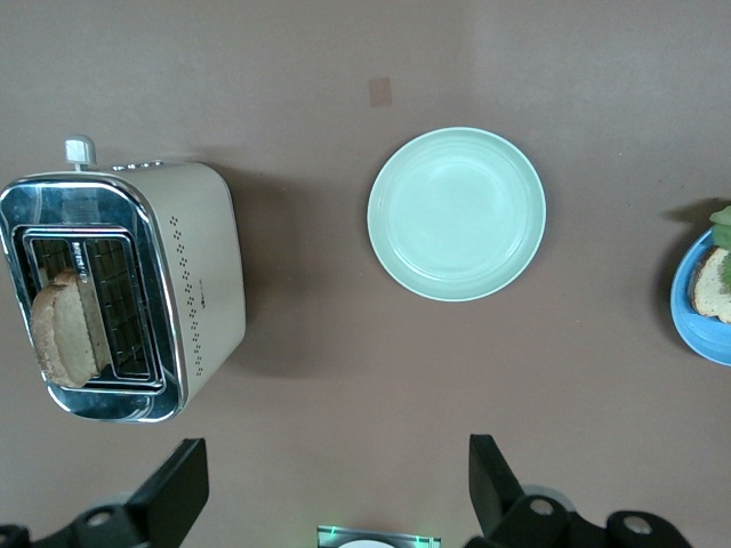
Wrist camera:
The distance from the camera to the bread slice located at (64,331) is 38.3 cm.
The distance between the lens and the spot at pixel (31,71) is 52.5 cm.
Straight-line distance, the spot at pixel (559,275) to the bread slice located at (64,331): 52.1 cm.
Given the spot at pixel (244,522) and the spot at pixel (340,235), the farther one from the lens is the spot at pixel (244,522).
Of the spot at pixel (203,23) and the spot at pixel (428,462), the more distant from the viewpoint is the spot at pixel (428,462).
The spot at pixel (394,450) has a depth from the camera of 64.4 cm.
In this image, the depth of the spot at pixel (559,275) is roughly 53.4 cm.
